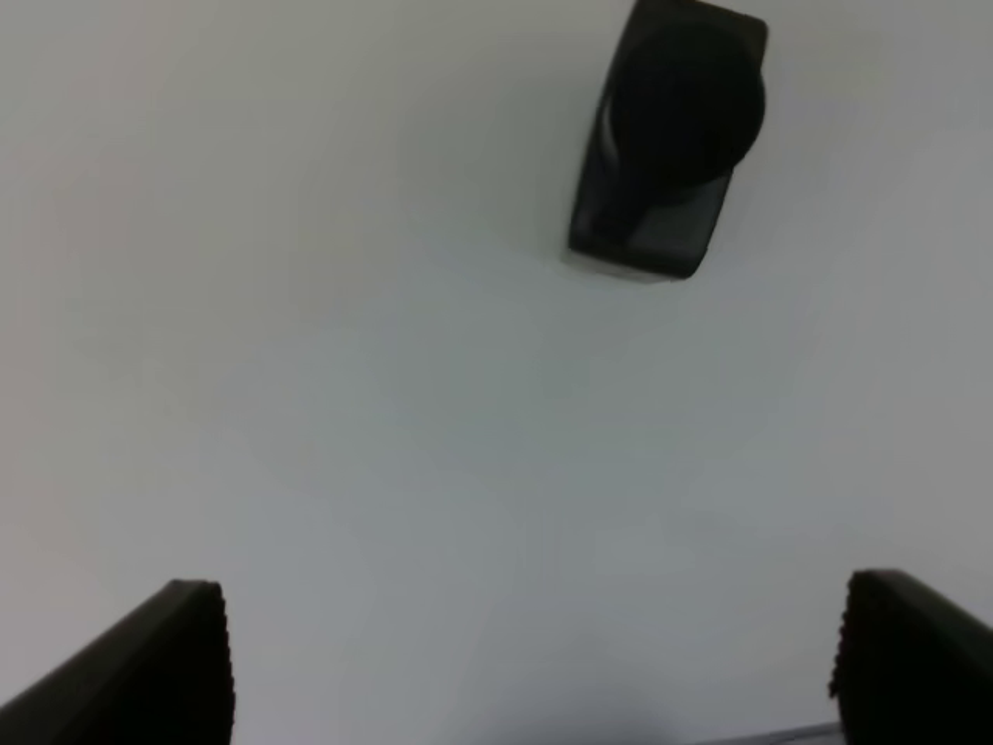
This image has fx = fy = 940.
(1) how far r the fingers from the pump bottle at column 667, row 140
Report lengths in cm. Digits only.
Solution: 11.8
